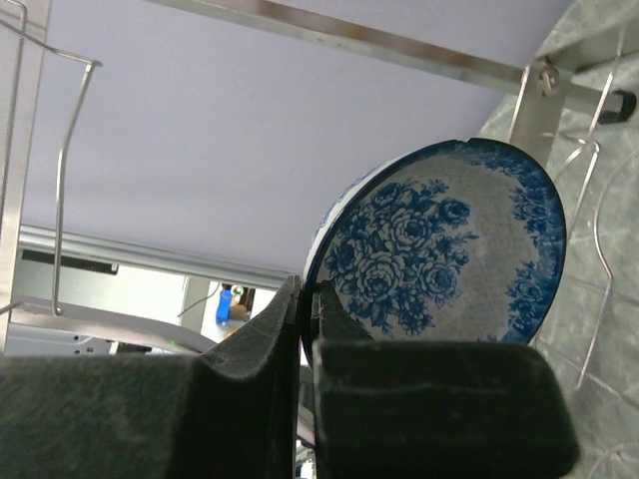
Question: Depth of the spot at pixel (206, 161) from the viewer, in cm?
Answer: The spot at pixel (206, 161) sits about 54.6 cm away.

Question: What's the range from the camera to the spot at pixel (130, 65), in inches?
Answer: It's 17.1 in away.

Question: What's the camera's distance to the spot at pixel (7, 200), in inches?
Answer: That's 7.9 in.

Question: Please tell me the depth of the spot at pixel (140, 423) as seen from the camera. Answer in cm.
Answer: The camera is 3.0 cm from the spot at pixel (140, 423).

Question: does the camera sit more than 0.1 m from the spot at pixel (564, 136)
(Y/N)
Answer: Y

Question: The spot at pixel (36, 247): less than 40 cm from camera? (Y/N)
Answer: N

